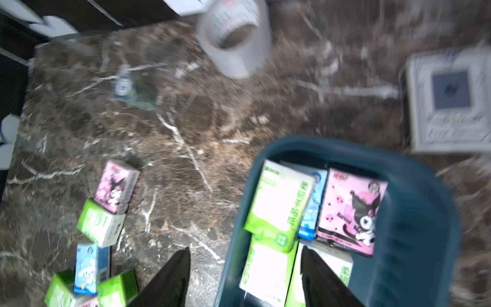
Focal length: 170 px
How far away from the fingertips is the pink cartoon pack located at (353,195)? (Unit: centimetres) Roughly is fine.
about 14 centimetres

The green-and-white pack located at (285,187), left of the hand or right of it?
right

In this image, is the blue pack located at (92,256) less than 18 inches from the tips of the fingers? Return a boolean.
true

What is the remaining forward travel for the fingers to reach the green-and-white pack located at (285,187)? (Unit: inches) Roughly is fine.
about 3 inches

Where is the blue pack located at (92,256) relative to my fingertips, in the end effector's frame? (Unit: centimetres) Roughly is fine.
left 25 centimetres; down 18 centimetres; forward 12 centimetres

